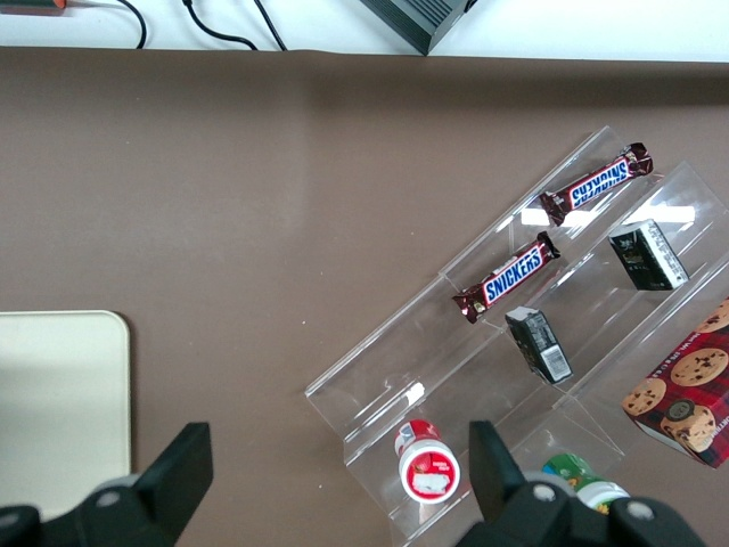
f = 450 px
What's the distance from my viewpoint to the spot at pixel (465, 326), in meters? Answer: Close to 0.593 m.
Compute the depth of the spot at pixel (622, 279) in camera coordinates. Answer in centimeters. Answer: 58.7 cm.
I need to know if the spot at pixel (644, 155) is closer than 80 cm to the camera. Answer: yes
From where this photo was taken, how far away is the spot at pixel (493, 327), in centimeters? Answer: It's 57.5 cm away.
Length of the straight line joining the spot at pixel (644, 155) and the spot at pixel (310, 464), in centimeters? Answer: It's about 57.7 cm.
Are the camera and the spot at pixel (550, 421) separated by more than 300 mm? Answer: yes
